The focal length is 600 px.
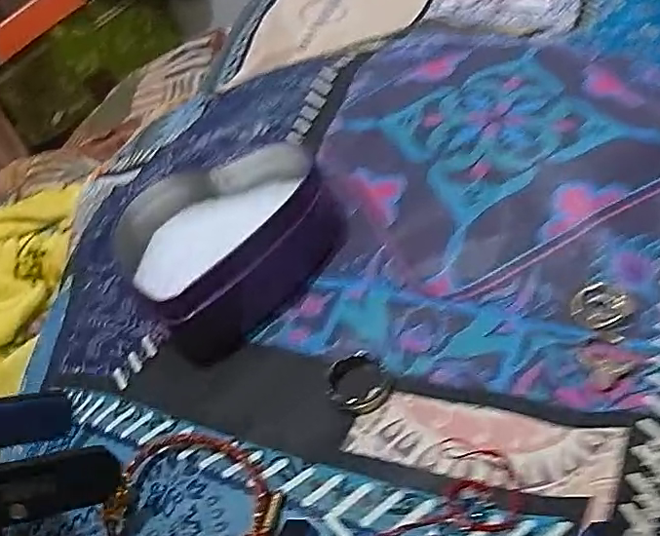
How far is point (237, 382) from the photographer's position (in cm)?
22.0

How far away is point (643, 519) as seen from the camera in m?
0.137

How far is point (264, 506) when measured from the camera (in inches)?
6.87

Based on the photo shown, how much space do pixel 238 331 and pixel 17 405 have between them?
91 millimetres

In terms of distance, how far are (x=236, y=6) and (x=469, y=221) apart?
1.717 metres

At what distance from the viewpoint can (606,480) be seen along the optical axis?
0.148m

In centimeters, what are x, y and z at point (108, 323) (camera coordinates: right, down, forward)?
(-10.7, 2.2, 27.7)

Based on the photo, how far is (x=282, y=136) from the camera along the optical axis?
0.337 metres

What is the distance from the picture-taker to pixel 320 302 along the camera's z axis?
24.0 centimetres

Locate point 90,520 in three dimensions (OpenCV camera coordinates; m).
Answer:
(-0.090, 0.084, 0.191)

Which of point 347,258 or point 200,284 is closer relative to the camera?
point 200,284

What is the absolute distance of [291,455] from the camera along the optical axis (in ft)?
0.621

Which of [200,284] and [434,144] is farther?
[434,144]

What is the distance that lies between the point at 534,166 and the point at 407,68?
0.368 ft

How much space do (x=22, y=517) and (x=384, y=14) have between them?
0.601 m

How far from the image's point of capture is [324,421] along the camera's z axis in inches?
7.74
